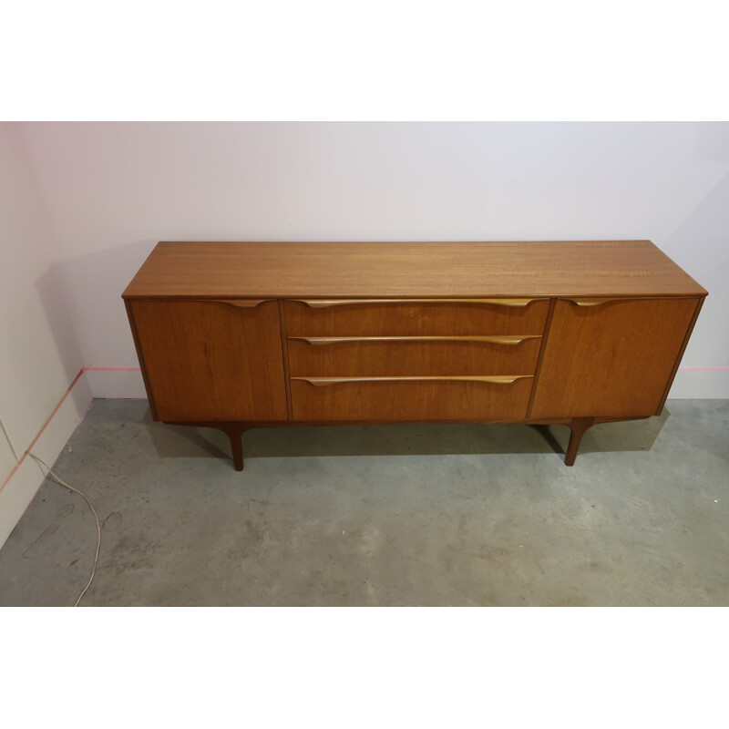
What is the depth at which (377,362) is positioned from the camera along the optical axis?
2.08m

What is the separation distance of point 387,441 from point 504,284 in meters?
0.90

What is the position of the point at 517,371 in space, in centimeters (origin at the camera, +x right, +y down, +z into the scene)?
(57, 3, 212)

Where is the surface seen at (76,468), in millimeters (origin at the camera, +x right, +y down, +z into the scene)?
(-1191, 431, 2363)

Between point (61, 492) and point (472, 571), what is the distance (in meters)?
1.61

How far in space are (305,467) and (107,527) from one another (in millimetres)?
782

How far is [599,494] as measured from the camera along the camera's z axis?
2.29 metres

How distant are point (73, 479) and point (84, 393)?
0.50 m

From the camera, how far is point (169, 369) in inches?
81.6

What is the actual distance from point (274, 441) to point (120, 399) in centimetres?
83

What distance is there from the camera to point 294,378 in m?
2.12

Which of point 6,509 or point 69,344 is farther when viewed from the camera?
point 69,344

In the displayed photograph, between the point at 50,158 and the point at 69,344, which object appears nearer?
the point at 50,158

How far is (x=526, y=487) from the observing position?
233 centimetres

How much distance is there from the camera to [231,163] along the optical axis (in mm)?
2180

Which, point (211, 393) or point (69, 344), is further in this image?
point (69, 344)

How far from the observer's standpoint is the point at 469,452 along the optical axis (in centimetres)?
249

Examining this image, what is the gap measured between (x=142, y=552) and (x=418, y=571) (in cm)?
98

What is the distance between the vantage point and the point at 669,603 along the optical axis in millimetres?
1893

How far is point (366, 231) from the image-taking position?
233 cm

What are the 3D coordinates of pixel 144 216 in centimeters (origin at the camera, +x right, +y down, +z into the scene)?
(-88, -59, 229)
